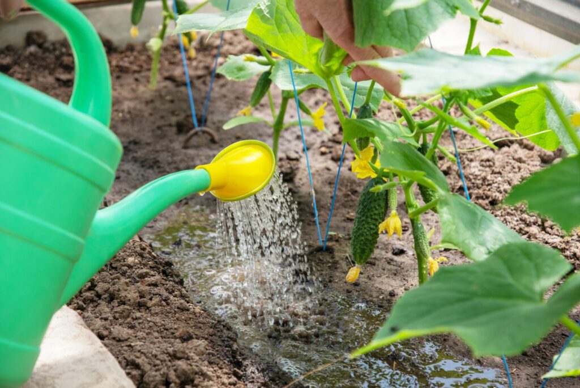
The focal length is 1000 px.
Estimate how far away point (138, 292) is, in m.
1.220
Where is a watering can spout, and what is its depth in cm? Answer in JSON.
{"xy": [164, 192], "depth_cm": 102.2}
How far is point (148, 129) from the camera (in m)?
1.801
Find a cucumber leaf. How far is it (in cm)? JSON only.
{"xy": [472, 227], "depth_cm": 97.4}
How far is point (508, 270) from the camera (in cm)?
87.9
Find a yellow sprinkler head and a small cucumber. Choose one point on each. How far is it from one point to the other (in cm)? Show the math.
Yellow sprinkler head: at (240, 170), depth ~ 112.9 cm
Small cucumber: at (367, 221), depth ~ 113.4 cm
Offset in the image plane ~ 15.5 cm
Depth offset = 113.4 - 112.9 = 0.5 cm
Straight-line distance = sqrt(offset in the image plane**2 + depth offset**2) = sqrt(15.5**2 + 0.5**2) = 15.5 cm
